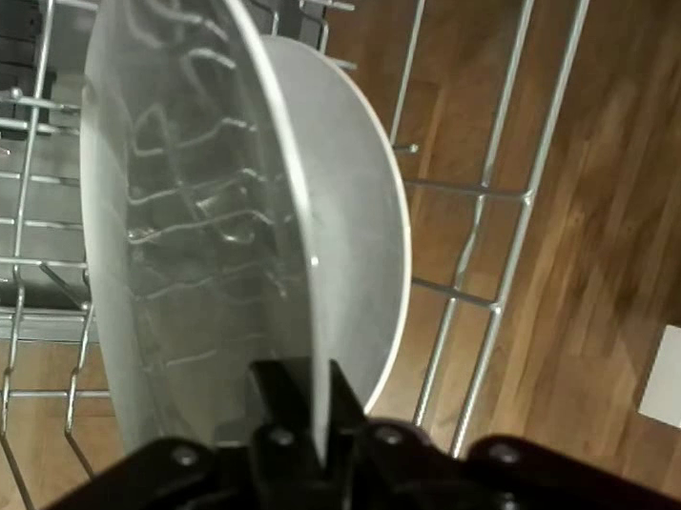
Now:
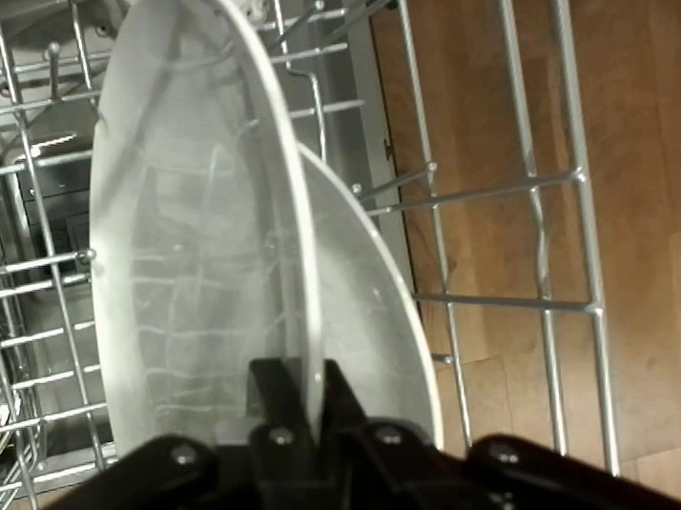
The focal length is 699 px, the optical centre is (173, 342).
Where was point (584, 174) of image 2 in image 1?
[529, 200]
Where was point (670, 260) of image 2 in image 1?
hidden
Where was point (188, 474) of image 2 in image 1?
on the gripper
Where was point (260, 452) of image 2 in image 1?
on the gripper
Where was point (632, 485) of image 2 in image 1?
on the gripper
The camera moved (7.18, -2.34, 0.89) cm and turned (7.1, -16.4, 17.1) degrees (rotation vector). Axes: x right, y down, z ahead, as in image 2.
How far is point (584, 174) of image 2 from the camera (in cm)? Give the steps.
In image 1: (529, 200)
Lens distortion: small
Without the rotation = (529, 200) rotated by (-7.1, 16.4, -17.1) degrees = (752, 120)
Parallax in x = 752 − 584 = 168 px
Pixels from centre = 752 − 173 = 579 px
Depth = (focal length × move right − pixels from centre × move ahead) / parallax = (699 × 7.18 − 579 × 0.89) / 168 = (5018.82 − 515.31) / 168 = 4503.51 / 168 = 26.8 cm
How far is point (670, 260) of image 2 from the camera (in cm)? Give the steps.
In image 1: hidden, so can't triangulate
Estimated depth ≈ 110.5 cm
